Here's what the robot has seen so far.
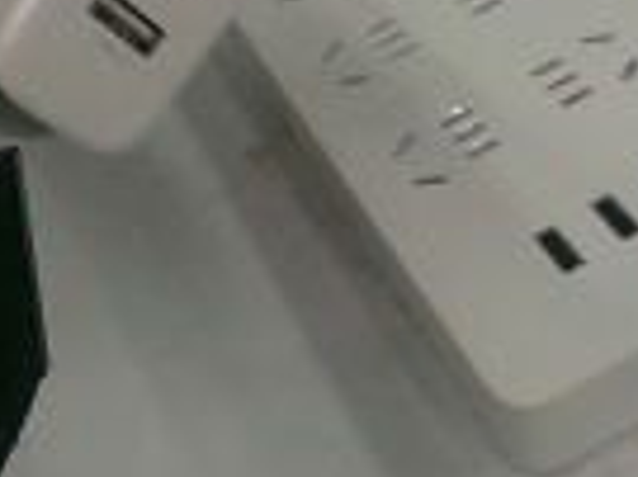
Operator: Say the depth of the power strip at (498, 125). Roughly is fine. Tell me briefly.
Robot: About 239 mm from the camera.
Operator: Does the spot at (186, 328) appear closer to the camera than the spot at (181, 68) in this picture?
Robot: No
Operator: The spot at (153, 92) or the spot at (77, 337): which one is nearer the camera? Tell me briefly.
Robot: Should be the spot at (153, 92).
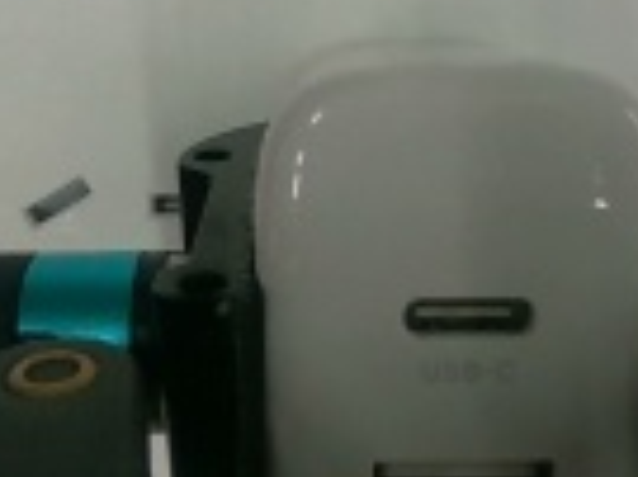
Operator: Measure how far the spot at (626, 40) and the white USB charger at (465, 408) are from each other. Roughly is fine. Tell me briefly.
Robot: I get 52 mm.
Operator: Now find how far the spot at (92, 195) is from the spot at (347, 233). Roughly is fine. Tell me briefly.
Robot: 47 mm or so.
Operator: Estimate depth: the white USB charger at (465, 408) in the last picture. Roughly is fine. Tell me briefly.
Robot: Around 79 mm.
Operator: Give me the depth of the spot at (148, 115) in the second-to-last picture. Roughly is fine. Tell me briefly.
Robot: The depth is 168 mm.
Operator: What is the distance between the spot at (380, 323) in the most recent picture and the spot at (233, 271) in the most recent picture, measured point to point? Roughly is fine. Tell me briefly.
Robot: Roughly 12 mm in a straight line.
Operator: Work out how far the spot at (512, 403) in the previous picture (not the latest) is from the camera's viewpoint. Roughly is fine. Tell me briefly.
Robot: It's about 195 mm away.
